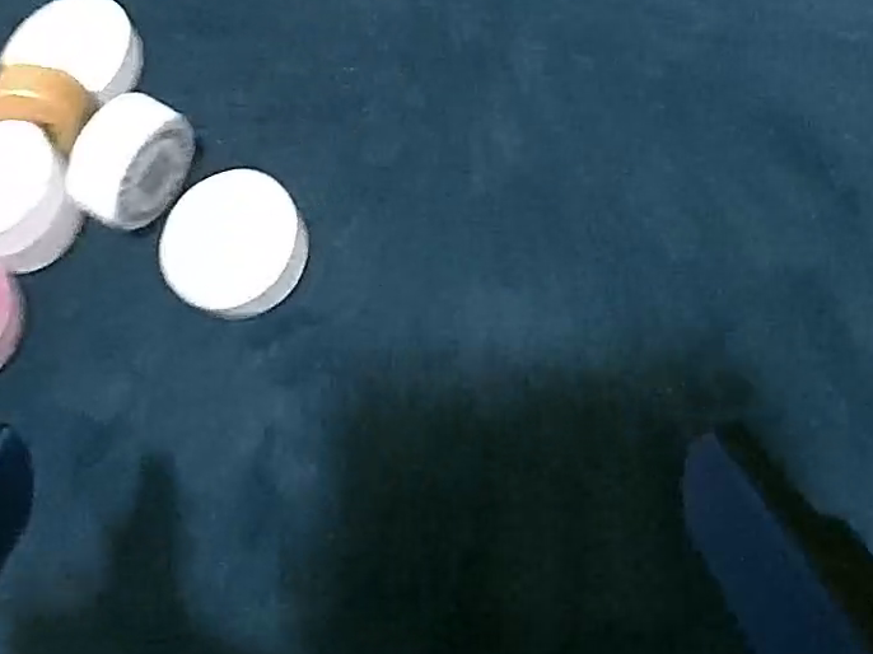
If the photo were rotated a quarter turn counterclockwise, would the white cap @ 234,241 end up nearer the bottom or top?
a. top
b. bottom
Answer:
b
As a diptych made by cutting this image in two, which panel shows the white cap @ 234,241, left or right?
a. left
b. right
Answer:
a
